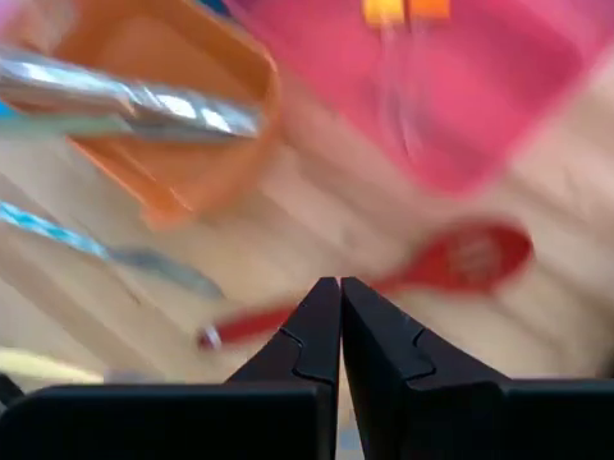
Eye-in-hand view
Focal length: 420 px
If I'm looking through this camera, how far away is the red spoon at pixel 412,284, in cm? 31.7
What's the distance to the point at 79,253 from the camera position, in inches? 14.8
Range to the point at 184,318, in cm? 35.6
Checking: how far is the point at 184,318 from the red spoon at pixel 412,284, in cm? 19.2
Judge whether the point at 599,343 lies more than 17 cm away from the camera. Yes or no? yes
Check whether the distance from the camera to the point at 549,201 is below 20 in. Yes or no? yes
